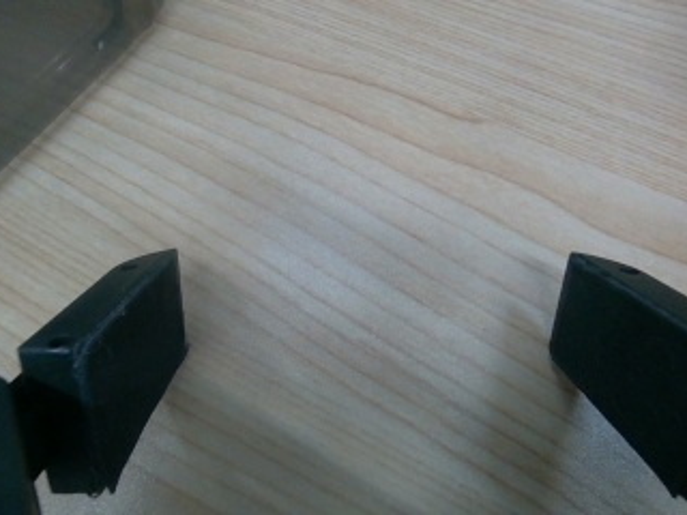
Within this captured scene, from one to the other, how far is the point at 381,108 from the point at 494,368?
7.7 cm

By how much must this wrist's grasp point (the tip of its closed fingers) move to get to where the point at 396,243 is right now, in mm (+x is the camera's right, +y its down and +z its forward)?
(9, -10, 1)

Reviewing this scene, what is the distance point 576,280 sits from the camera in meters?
0.085

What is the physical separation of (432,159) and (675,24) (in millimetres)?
102

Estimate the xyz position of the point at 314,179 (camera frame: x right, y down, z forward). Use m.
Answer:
(-0.008, -0.020, 0.122)

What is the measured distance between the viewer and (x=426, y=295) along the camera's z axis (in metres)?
0.107

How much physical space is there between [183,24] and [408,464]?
145 millimetres

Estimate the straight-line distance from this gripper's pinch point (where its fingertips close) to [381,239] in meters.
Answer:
0.012

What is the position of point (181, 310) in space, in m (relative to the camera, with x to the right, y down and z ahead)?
(-0.033, 0.011, 0.094)

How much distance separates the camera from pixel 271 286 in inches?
4.21

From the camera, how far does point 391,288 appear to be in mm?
108

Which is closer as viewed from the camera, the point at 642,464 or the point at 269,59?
the point at 642,464

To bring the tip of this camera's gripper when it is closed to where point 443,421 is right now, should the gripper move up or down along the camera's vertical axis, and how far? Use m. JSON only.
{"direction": "down", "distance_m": 0.027}

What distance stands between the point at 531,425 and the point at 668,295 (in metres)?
0.037

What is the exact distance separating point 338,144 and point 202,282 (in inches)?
2.05

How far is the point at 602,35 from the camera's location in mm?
152

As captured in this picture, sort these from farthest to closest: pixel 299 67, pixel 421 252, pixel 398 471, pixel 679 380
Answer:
pixel 299 67 → pixel 421 252 → pixel 398 471 → pixel 679 380

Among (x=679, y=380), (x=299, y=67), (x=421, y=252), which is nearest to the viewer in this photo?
(x=679, y=380)

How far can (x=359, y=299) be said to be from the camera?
0.348 ft

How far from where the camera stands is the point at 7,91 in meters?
0.132

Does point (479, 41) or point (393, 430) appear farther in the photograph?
point (479, 41)

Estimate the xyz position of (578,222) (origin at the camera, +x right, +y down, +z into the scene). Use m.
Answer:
(0.058, -0.009, 0.118)

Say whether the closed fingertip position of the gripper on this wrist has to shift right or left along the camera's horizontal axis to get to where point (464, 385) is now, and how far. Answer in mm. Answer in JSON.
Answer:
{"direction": "right", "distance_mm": 22}

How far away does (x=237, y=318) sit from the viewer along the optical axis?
10.3cm

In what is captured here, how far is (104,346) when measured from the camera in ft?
0.200

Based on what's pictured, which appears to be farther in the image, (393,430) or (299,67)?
(299,67)
